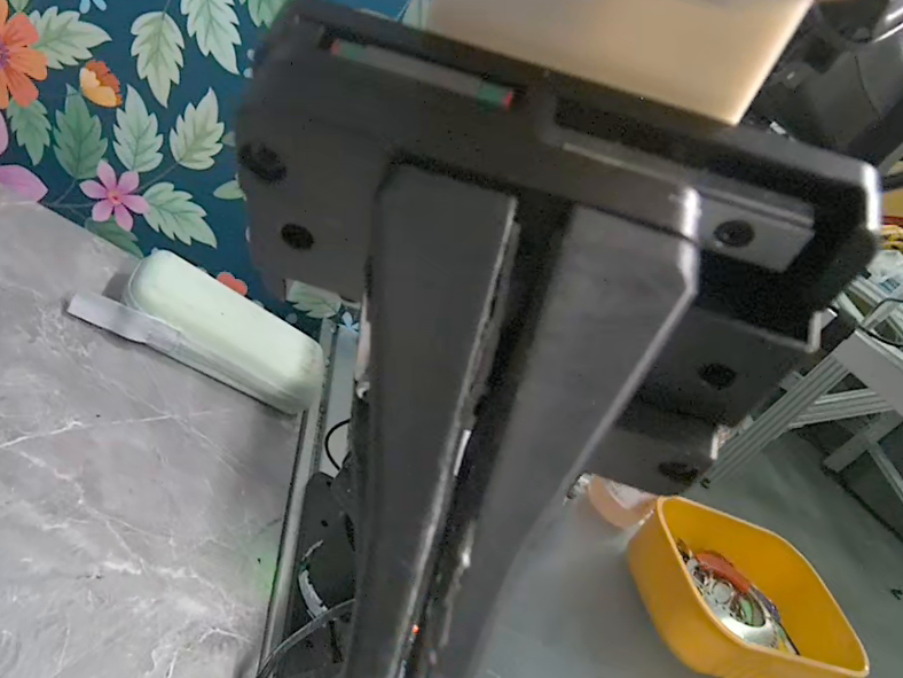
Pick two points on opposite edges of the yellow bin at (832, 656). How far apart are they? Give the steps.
True size ≈ 26.1 cm
Edge pixels: (629, 560), (864, 651)
Apparent size = √((864 − 629)² + (651 − 560)²) = 252 px
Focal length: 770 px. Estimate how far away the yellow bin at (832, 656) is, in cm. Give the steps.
Depth = focal length × true size ÷ apparent size = 770 × 26.1 ÷ 252 = 79.8 cm
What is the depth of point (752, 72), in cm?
12.1
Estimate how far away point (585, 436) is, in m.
0.109
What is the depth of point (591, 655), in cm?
65.1
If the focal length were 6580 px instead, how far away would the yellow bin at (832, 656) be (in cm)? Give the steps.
Depth = focal length × true size ÷ apparent size = 6580 × 26.1 ÷ 252 = 681.5 cm
